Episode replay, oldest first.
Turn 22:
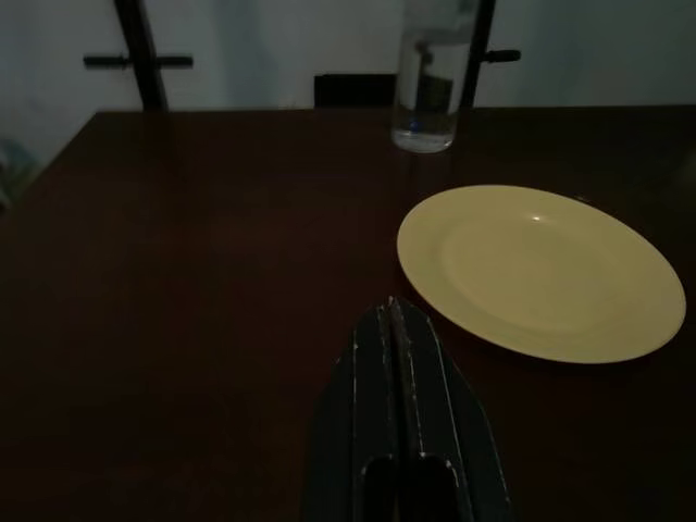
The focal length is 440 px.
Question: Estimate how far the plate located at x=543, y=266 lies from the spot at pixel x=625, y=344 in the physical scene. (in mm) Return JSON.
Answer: {"result_mm": 85}

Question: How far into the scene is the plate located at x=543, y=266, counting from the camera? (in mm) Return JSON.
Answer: {"result_mm": 342}

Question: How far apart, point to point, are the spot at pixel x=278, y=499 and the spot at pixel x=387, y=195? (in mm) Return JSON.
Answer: {"result_mm": 289}

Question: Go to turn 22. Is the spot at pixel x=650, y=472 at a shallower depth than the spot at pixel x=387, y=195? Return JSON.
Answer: {"result": true}

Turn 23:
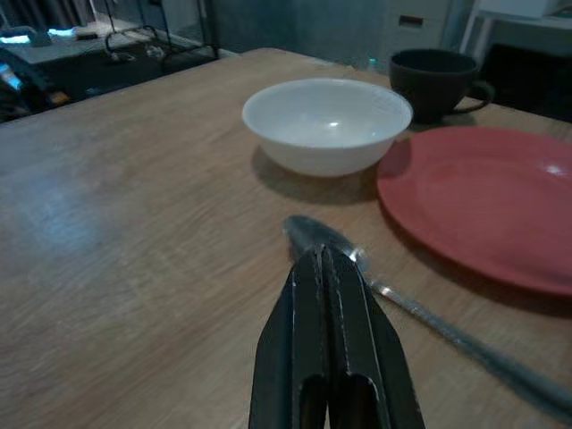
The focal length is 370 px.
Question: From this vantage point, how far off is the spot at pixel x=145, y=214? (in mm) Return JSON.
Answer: {"result_mm": 303}

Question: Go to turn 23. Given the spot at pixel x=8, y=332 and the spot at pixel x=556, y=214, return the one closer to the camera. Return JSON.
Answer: {"result": "spot at pixel x=8, y=332"}

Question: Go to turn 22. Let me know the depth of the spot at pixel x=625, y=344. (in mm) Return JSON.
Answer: {"result_mm": 276}

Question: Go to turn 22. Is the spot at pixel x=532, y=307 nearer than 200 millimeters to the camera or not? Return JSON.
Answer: {"result": false}

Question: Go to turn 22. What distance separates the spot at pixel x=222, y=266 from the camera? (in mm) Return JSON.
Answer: {"result_mm": 331}

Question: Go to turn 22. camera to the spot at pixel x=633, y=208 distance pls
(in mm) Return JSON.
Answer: {"result_mm": 421}

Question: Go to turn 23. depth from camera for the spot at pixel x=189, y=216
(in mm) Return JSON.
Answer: {"result_mm": 297}

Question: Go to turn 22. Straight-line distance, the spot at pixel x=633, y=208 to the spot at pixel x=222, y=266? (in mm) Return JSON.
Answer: {"result_mm": 382}

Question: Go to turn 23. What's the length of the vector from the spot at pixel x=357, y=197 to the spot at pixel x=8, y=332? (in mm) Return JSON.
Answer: {"result_mm": 261}

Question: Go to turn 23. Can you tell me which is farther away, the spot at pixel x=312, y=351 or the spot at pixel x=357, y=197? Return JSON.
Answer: {"result": "spot at pixel x=357, y=197"}

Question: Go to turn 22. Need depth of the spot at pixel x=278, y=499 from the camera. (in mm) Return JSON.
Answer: {"result_mm": 202}

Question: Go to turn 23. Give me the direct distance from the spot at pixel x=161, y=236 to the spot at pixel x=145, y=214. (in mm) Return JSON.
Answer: {"result_mm": 36}

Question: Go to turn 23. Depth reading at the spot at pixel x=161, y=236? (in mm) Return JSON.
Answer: {"result_mm": 280}

